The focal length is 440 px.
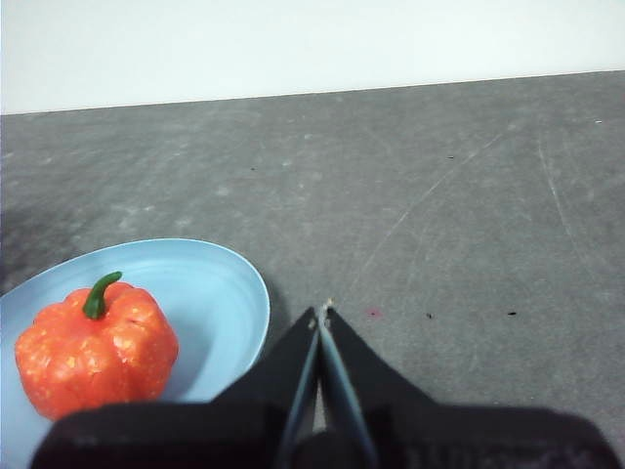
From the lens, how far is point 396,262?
34.0cm

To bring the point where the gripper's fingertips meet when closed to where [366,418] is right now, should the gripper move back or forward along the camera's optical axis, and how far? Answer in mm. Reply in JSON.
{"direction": "back", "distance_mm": 63}

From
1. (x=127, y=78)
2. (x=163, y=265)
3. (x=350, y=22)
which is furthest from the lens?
(x=127, y=78)

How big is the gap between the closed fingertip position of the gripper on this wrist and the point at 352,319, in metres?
0.165

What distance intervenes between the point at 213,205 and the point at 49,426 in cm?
24.3

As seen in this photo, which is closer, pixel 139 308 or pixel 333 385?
pixel 333 385

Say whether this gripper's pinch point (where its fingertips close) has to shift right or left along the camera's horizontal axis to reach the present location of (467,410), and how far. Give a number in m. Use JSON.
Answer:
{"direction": "right", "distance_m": 0.019}

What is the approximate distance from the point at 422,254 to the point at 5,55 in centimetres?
78.7

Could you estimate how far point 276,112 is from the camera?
0.666 meters

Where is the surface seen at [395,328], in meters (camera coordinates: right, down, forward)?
(0.048, 0.062, 0.284)

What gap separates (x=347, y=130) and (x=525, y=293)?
1.142 ft

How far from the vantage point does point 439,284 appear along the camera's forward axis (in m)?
0.314

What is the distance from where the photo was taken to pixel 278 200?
43.7cm

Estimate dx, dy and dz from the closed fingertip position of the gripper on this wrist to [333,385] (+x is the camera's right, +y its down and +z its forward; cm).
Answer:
(0.3, 0.8, -3.5)

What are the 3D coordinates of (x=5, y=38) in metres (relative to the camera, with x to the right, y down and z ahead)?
(-0.517, -0.320, 0.719)

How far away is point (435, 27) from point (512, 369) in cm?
57.4

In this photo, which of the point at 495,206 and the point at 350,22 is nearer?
the point at 495,206

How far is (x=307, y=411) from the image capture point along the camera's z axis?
0.101 m

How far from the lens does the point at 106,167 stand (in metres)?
0.546

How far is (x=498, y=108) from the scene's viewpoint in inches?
23.26

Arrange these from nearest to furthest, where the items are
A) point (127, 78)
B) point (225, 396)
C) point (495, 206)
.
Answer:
point (225, 396)
point (495, 206)
point (127, 78)

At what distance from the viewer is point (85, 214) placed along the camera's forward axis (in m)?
0.449

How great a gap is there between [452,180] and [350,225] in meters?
0.125

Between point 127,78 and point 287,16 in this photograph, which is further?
point 127,78

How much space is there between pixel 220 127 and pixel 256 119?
0.178 ft

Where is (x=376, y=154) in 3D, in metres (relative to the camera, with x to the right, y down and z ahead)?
(0.064, -0.090, 0.506)

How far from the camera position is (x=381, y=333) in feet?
0.923
